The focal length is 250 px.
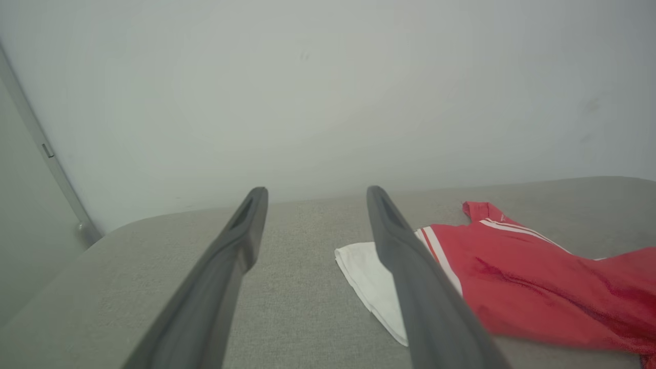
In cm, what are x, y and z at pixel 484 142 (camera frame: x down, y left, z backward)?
(-8.6, -40.8, -64.4)

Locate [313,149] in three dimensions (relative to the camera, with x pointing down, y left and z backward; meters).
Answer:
(-0.066, 0.035, -0.630)

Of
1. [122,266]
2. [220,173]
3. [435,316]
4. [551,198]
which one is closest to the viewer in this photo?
[435,316]

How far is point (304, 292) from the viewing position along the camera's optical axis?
0.27 m

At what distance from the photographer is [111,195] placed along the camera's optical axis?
65.8cm

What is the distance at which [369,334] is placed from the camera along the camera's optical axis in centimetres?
22.7

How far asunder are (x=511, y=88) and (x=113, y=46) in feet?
3.00

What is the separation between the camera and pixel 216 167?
0.64m

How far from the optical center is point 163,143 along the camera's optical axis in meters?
0.61

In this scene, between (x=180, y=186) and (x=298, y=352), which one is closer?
(x=298, y=352)

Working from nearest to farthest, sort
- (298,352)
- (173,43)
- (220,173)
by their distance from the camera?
(298,352) → (173,43) → (220,173)

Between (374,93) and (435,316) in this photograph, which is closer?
(435,316)

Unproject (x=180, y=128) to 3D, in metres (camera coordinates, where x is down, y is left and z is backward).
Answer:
(-0.113, 0.351, -0.596)

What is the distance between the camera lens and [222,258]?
0.238ft

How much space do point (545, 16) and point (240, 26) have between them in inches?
26.59

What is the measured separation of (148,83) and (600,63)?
1.08 meters

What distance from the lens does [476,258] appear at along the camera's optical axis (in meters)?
0.26

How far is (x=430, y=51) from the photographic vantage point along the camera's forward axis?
0.56 meters

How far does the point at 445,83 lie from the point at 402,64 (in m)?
0.11

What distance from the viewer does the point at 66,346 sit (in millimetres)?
233

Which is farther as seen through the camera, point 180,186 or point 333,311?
point 180,186

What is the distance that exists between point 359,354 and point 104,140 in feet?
2.40

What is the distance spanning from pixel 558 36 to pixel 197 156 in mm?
907
